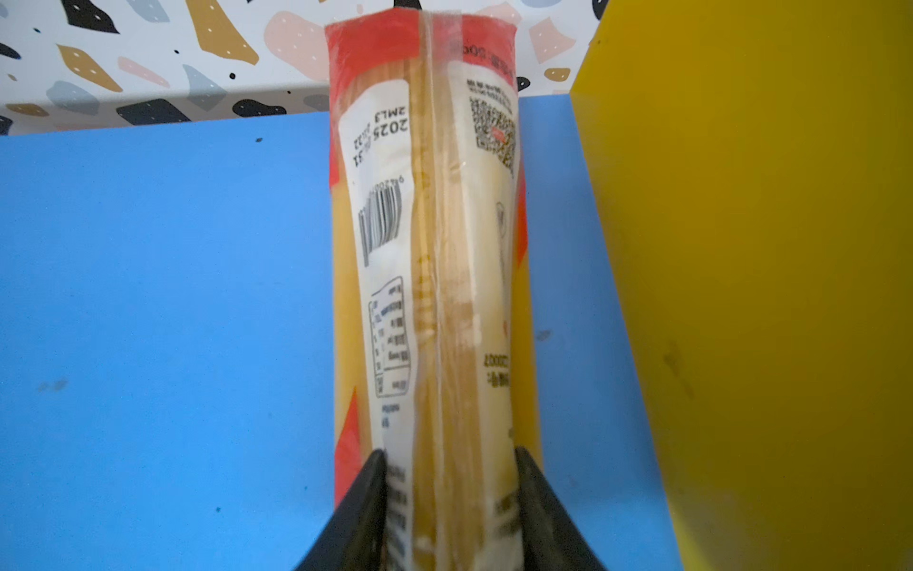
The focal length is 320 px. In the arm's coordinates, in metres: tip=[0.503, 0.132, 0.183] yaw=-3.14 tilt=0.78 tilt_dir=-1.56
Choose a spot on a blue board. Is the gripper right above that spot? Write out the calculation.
Blue board: pixel (166, 288)
Going straight down, the gripper lands at: (445, 465)
Gap right in the picture ≈ -0.108 m
Gap up in the picture ≈ 0.055 m
Picture right, in the arm's axes = (cos(yaw), sin(yaw)) = (cos(-3.14), sin(-3.14)) = (-1.000, -0.002)
Picture up, in the arm's axes = (-sin(yaw), cos(yaw)) = (0.002, -1.000)
Move = gap right × picture right + gap up × picture up = -0.108 × (-1.000, -0.002) + 0.055 × (0.002, -1.000) = (0.108, -0.055) m
Target = tip + move = (0.503, 0.132) + (0.108, -0.055) = (0.611, 0.077) m
Length of the move = √(0.108² + (-0.055)²) = 0.121 m
Lined up (within 0.02 m)? 0.121 ≥ 0.02, so no
